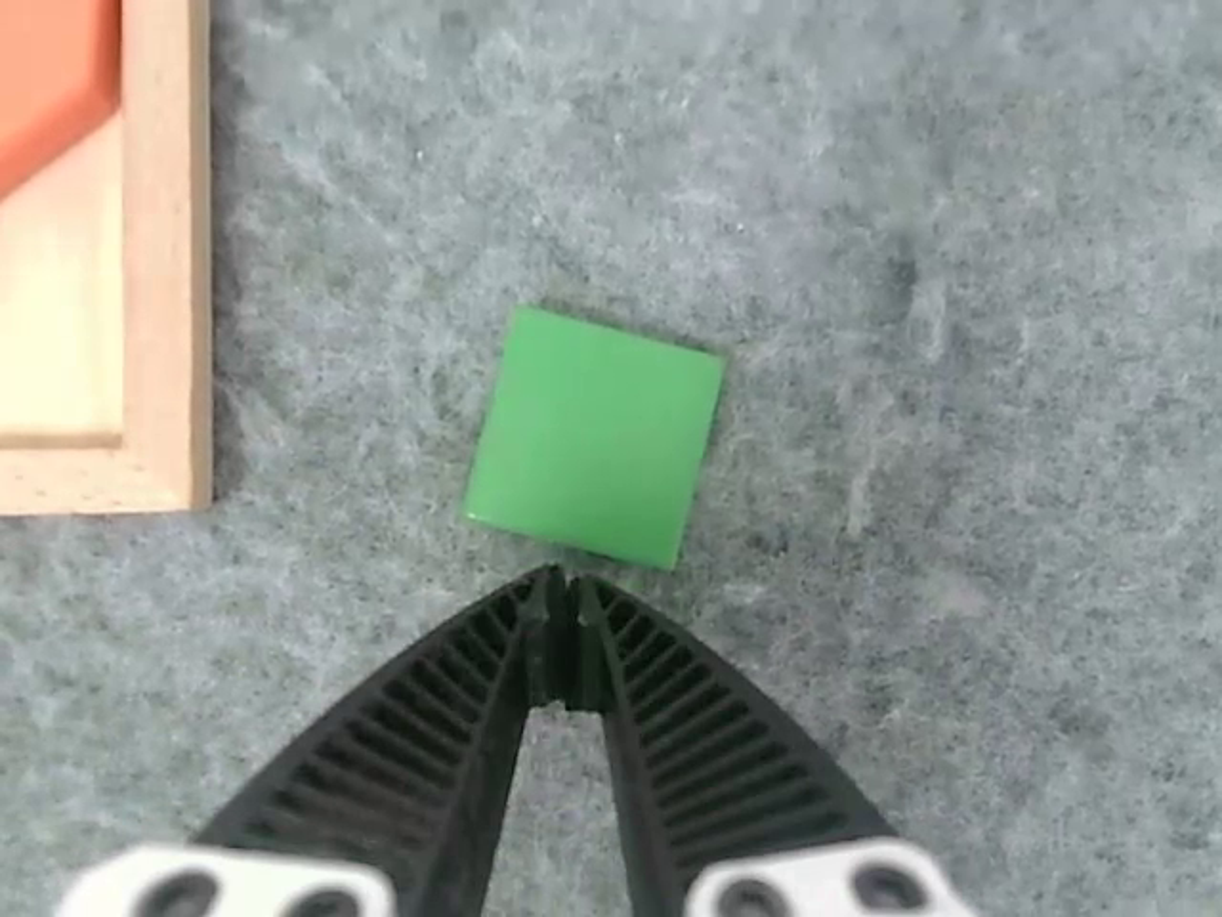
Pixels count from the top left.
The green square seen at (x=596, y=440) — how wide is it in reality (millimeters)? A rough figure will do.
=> 36 millimeters
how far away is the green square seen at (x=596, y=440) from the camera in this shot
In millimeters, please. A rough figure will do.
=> 141 millimeters
